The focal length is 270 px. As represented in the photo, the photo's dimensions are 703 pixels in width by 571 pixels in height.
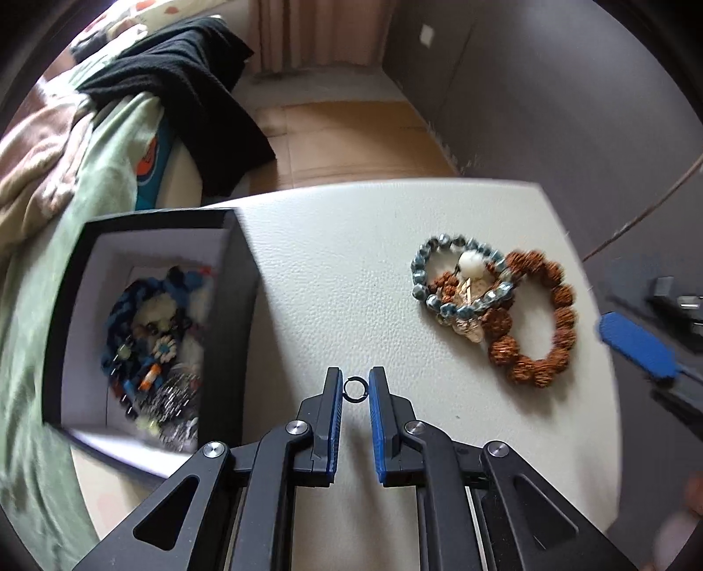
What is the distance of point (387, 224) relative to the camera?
17.0 centimetres

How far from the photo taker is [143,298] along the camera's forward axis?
121 millimetres

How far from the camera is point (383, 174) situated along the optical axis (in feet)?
2.50

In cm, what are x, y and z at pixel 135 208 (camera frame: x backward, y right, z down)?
(-26.8, -30.6, -13.5)

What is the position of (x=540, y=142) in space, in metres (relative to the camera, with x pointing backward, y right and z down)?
(-0.441, 0.445, -0.388)

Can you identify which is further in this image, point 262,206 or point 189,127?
point 189,127

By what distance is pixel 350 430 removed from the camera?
12.9 cm

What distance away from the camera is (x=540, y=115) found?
404 millimetres

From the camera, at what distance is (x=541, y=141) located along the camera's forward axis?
1.434 feet

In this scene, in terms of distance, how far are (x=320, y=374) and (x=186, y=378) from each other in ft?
0.24

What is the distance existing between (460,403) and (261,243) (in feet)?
0.50

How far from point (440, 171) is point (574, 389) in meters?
0.84

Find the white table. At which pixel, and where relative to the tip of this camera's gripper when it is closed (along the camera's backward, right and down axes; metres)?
(333, 272), offset (-0.025, -0.011, -0.054)

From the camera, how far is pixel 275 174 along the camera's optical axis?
0.73 m

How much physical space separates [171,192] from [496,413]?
0.55m

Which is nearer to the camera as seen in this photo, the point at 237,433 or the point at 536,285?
the point at 237,433

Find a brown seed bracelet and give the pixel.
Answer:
(540, 325)

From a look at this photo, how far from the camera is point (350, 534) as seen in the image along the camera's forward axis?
0.351 ft

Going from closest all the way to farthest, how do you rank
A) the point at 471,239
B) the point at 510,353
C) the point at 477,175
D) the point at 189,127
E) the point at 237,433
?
1. the point at 237,433
2. the point at 510,353
3. the point at 471,239
4. the point at 189,127
5. the point at 477,175

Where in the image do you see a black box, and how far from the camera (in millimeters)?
[239,307], 117 millimeters

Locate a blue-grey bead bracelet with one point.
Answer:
(453, 276)

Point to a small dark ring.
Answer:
[354, 388]
